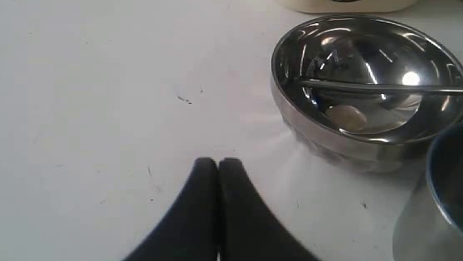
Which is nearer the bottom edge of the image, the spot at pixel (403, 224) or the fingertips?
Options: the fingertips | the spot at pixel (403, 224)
the spot at pixel (403, 224)
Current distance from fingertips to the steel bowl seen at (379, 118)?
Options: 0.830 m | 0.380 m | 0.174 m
0.174 m
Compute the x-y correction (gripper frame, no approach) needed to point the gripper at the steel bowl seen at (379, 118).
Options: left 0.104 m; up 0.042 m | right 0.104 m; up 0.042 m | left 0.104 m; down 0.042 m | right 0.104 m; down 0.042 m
right 0.104 m; down 0.042 m
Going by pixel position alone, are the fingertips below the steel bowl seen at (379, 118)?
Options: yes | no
yes
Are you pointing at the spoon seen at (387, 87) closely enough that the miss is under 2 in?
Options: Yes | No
No
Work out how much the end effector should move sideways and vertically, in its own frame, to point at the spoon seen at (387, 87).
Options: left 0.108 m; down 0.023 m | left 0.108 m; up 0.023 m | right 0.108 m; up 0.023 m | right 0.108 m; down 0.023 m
right 0.108 m; down 0.023 m
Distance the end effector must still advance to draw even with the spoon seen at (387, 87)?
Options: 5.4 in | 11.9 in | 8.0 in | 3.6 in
5.4 in
